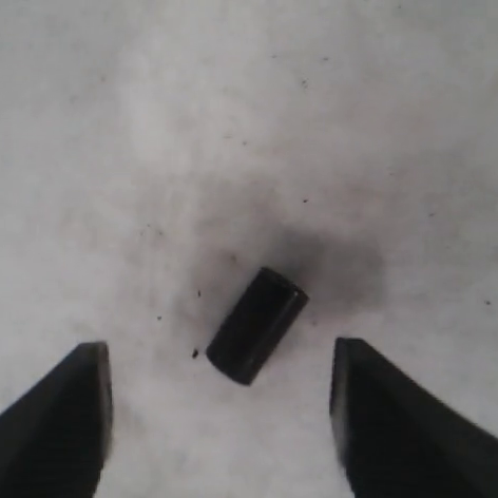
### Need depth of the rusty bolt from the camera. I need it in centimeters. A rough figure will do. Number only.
rusty bolt not found

### Point to the short black sleeve.
(257,324)

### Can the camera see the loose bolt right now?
nope

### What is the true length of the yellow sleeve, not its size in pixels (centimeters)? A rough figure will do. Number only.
no yellow sleeve visible

